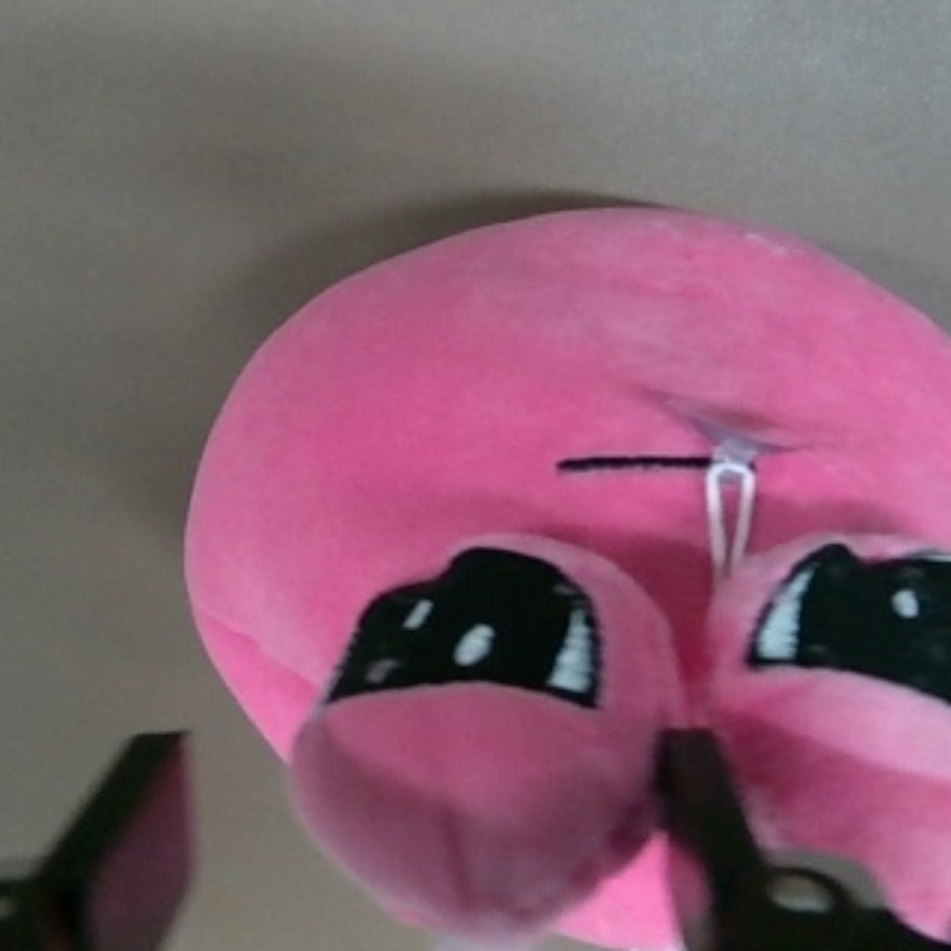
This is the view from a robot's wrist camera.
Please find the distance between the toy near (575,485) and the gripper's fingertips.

Measured at the fingertips, my distance to the toy near (575,485) is 5.1 centimeters.

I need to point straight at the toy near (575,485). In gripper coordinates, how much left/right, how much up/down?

To center the toy near (575,485) on the tool axis, the gripper moves 2.3 centimeters right and 3.6 centimeters up.

